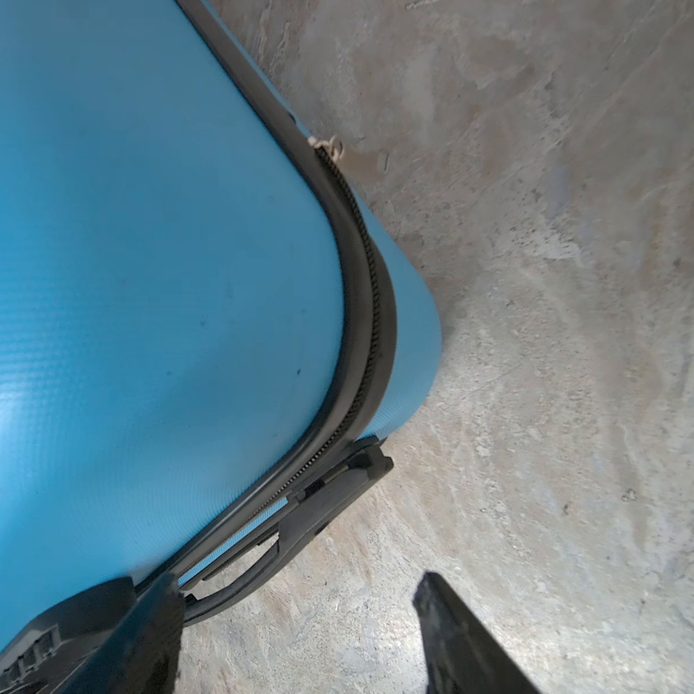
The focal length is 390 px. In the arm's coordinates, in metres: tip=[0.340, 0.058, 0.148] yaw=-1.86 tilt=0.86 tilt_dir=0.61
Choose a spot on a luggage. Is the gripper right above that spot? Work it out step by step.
Luggage: at (120, 340)
Going straight down, the gripper lands at: (468, 485)
Gap right in the picture ≈ -0.001 m
Gap up in the picture ≈ 0.055 m
Picture right, in the arm's axes = (cos(yaw), sin(yaw)) = (cos(-1.86), sin(-1.86)) = (-0.285, -0.958)
Picture up, in the arm's axes = (-sin(yaw), cos(yaw)) = (0.958, -0.285)
Move = gap right × picture right + gap up × picture up = -0.001 × (-0.285, -0.958) + 0.055 × (0.958, -0.285) = (0.053, -0.015) m
New position = tip + move = (0.340, 0.058) + (0.053, -0.015) = (0.393, 0.043) m
Distance to move = √(0.053² + (-0.015)²) = 0.055 m
Lined up (within 0.02 m)? 0.055 ≥ 0.02, so no
